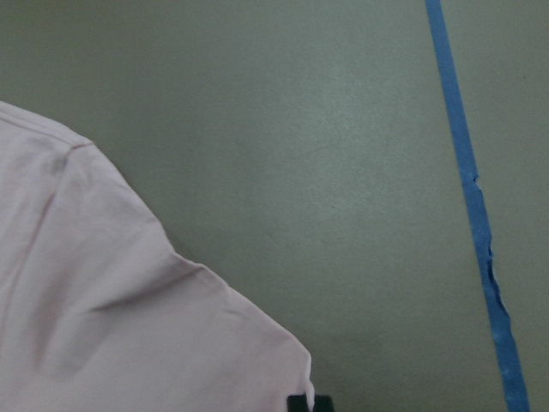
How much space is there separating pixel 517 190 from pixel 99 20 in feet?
0.93

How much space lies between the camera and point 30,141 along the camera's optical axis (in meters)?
0.23

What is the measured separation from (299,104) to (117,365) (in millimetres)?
172

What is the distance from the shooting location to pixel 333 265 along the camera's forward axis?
0.20 meters

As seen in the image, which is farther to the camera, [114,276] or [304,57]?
[304,57]

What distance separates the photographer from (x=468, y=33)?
258mm

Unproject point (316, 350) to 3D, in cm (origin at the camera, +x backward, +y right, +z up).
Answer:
(-18.8, 1.9, -6.9)

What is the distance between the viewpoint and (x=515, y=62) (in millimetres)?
249

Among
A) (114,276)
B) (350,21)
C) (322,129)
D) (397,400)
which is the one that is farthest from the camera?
(350,21)

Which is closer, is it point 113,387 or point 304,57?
point 113,387

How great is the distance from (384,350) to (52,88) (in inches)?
9.64

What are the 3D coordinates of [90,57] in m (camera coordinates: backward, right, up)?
(-0.256, -0.120, 0.096)

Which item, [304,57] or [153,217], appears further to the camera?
[304,57]

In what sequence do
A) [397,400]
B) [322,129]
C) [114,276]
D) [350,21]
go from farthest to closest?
1. [350,21]
2. [322,129]
3. [114,276]
4. [397,400]

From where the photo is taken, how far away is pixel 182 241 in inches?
8.23

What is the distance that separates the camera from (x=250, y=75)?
249 millimetres

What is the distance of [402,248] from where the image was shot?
206mm

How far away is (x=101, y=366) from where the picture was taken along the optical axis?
187mm

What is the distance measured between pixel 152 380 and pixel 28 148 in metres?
0.15

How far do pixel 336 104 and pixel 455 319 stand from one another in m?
0.14

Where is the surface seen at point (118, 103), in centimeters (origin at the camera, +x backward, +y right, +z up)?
(-24.2, -9.6, 6.2)

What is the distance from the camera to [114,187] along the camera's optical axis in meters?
0.22

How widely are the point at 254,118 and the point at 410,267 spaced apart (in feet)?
0.40
